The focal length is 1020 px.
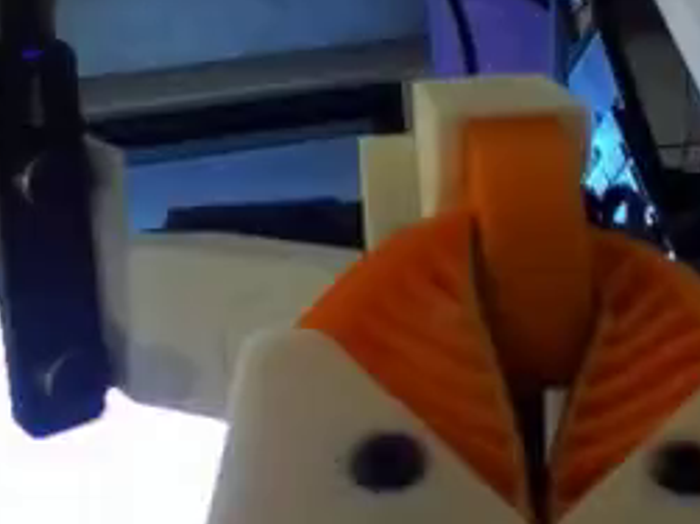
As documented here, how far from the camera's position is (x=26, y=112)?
33.8 centimetres

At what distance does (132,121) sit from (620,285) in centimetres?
422.6

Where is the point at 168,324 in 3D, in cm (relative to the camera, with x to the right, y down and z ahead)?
(-5.8, 2.0, 35.6)

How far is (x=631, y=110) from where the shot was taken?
72.6 centimetres

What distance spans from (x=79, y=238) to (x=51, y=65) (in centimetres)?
5.5

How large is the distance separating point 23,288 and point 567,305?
0.22 m

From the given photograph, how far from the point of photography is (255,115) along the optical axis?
423.9 cm

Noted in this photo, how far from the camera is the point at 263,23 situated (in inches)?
160.16

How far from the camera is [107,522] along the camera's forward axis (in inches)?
130.91

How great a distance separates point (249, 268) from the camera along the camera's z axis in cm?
35.5

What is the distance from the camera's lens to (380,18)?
4.05 m

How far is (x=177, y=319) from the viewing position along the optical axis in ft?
1.17

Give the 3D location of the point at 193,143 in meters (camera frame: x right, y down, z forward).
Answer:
(-0.621, -0.488, 4.298)

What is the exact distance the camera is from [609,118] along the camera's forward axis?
0.77 metres

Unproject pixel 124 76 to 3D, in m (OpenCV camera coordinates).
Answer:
(-0.885, -0.747, 4.247)
